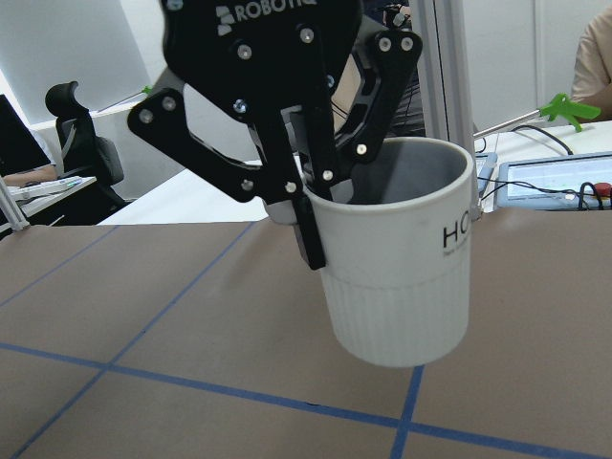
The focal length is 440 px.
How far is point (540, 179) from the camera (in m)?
0.912
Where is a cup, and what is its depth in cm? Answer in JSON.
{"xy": [396, 272], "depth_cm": 20.1}
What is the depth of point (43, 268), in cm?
96.2
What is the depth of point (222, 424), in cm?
45.0
